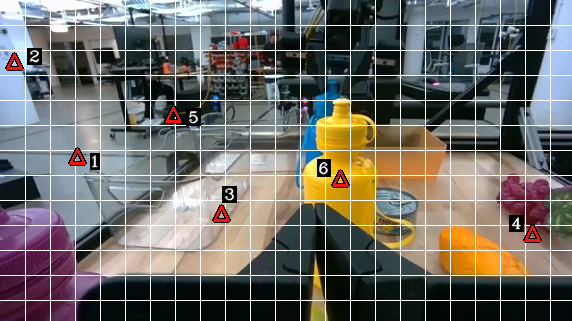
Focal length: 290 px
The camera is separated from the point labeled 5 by 4396 mm.
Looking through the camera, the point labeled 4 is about 386 mm away.
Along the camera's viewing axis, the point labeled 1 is 3584 mm out.
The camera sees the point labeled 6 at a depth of 259 mm.
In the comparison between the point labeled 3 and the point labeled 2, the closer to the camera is the point labeled 3.
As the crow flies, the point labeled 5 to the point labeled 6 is 4574 mm.
